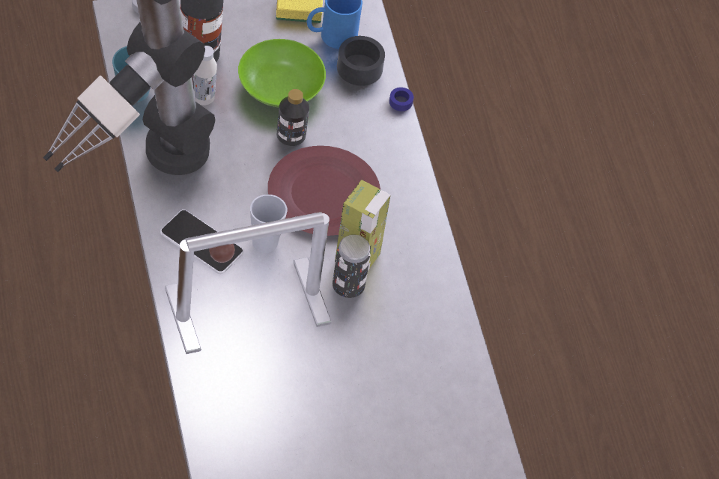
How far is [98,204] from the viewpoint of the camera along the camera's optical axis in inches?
222.16

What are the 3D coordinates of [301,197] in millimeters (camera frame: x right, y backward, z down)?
(-117, -4583, -84)

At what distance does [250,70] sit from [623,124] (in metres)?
1.523

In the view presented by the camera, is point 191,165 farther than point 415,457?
Yes

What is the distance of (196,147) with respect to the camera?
4559 millimetres

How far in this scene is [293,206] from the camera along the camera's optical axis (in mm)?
4566

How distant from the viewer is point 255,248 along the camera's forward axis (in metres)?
4.499

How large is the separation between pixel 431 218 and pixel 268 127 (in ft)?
1.298

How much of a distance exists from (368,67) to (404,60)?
4.209 feet

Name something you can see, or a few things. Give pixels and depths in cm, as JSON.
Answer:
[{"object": "bowl", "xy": [281, 70], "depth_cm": 477.8}, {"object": "mug", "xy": [338, 21], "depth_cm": 476.7}]

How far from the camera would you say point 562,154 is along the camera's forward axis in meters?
5.883

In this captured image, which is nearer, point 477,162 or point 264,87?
point 264,87

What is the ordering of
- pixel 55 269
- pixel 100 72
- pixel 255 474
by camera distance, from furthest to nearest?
pixel 100 72
pixel 55 269
pixel 255 474

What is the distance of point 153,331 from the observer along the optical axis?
5.433 metres

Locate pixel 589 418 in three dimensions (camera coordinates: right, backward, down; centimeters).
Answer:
(55.0, -540.5, 42.8)

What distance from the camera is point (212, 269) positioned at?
14.626ft

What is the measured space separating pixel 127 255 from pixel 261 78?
95.6 centimetres

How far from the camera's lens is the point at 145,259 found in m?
4.463
